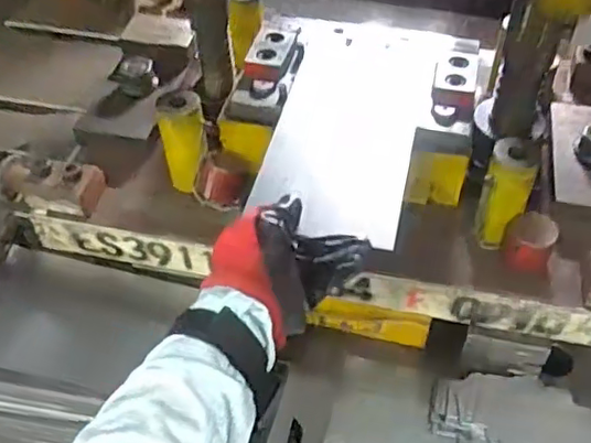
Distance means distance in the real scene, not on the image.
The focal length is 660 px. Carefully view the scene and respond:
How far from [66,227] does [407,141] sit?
339 millimetres

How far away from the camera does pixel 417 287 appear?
1.922 ft

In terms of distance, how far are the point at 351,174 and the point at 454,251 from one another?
0.421 ft

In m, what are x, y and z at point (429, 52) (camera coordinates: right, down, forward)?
(0.136, -0.171, 0.658)

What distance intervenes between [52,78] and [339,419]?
70.6 centimetres

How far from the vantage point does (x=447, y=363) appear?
0.66 metres

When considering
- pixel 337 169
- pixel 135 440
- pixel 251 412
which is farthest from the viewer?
pixel 337 169

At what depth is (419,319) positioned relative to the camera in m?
0.64

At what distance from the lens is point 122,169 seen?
68.0 centimetres

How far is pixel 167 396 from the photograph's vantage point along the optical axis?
0.35 metres

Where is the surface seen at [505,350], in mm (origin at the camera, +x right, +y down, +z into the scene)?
(189, 117, 580)

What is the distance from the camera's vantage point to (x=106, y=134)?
69.7 cm

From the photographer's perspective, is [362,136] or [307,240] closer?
[307,240]

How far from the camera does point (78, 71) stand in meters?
1.04

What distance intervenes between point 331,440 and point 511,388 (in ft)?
0.58

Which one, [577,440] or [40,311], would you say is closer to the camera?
[577,440]

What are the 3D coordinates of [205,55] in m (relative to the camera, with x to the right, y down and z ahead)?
(-0.089, -0.165, 0.659)

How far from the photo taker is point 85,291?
2.107 ft

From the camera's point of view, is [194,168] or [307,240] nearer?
[307,240]

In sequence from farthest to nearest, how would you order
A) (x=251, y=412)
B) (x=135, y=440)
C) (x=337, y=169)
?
(x=337, y=169) → (x=251, y=412) → (x=135, y=440)

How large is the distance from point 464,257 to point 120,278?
331 millimetres

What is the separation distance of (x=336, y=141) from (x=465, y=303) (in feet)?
0.61

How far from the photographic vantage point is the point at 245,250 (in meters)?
0.44
